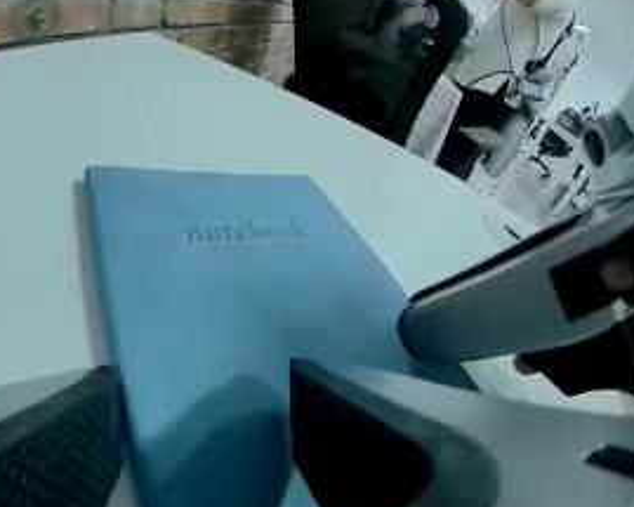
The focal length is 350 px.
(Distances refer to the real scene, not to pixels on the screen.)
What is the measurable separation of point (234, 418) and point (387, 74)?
2.582ft

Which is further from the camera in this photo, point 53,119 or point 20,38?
point 20,38

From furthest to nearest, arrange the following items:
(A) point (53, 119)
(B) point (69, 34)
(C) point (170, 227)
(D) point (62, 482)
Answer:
(B) point (69, 34) > (A) point (53, 119) > (C) point (170, 227) > (D) point (62, 482)

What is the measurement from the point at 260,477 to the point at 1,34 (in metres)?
0.38

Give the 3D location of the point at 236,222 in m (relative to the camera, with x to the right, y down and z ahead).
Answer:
(-0.032, -0.012, 0.141)

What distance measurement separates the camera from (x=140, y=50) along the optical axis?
0.33 metres

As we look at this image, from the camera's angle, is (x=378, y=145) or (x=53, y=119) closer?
(x=53, y=119)

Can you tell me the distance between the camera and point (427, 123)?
165.4 cm

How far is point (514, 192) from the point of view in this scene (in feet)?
12.00

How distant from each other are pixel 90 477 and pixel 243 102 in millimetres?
329

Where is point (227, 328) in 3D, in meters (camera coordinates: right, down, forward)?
(-0.029, 0.026, 0.118)

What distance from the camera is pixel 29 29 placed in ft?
0.73

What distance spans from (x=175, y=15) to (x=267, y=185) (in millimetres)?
470

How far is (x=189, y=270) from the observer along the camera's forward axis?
12.0 cm

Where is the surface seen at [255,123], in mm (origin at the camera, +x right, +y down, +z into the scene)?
(-50, -113, 297)

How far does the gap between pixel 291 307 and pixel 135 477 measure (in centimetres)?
7.6

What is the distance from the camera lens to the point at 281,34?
3.293 ft

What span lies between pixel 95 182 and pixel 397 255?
0.605 feet

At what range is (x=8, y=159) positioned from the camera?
13.4 cm

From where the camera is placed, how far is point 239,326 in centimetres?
12.0

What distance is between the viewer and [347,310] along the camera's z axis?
146 millimetres

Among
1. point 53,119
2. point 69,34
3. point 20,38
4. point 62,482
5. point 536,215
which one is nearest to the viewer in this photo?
point 62,482

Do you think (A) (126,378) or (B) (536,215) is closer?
(A) (126,378)
